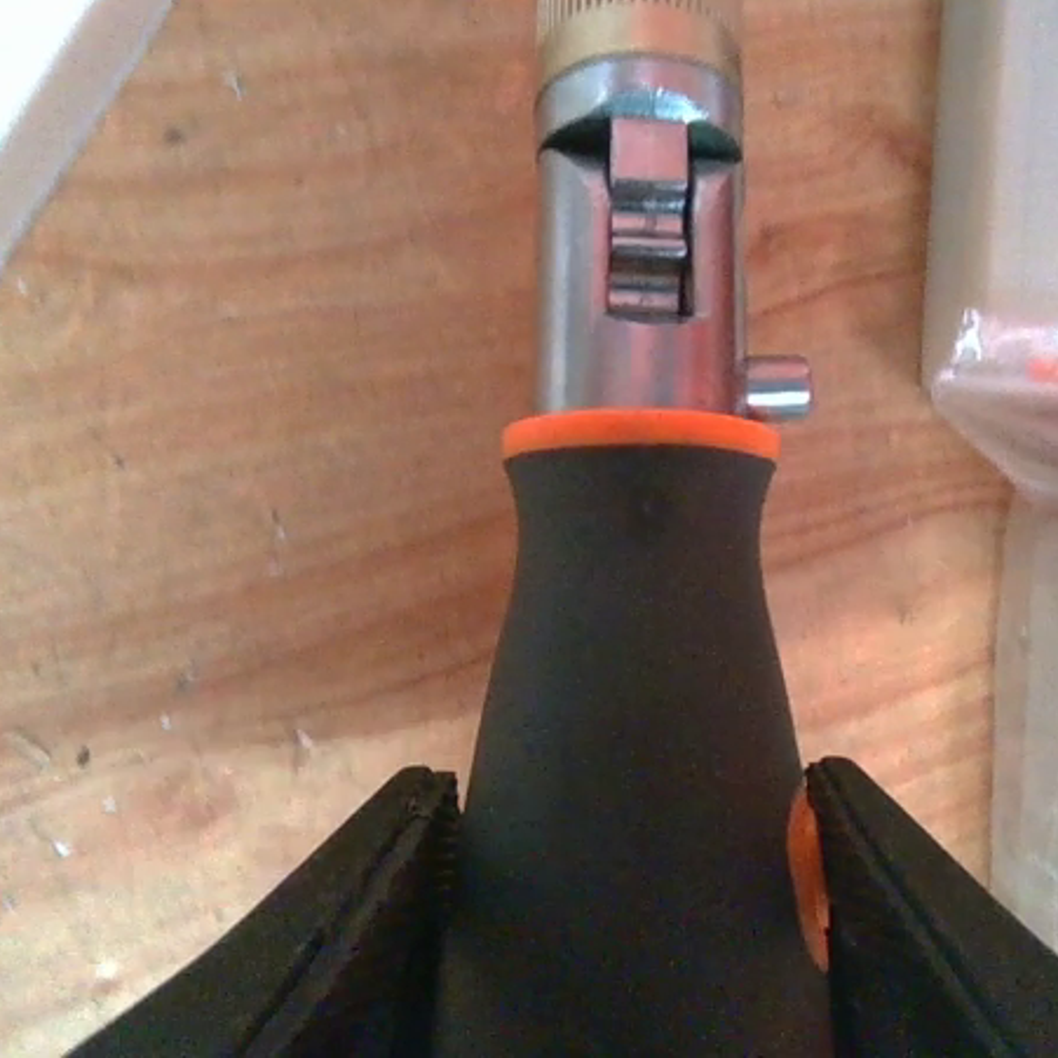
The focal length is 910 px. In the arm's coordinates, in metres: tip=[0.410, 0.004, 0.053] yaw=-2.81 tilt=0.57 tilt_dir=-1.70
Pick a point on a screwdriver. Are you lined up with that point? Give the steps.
Screwdriver: pixel (632, 636)
Where the gripper would land: (632, 804)
Offset right in the image ≈ -0.003 m
Offset up in the image ≈ 0.019 m
Image right, in the arm's axes = (cos(yaw), sin(yaw)) = (cos(-2.81), sin(-2.81)) = (-0.946, -0.326)
Image up, in the arm's axes = (-sin(yaw), cos(yaw)) = (0.326, -0.946)
Move = offset right * image right + offset up * image up = -0.003 * (-0.946, -0.326) + 0.019 * (0.326, -0.946) = (0.009, -0.017) m
Target = tip + move = (0.410, 0.004) + (0.009, -0.017) = (0.419, -0.013) m
Distance to move = sqrt(0.009^2 + (-0.017)^2) = 0.019 m
Lined up (within 0.02 m)? 0.019 < 0.02, so yes
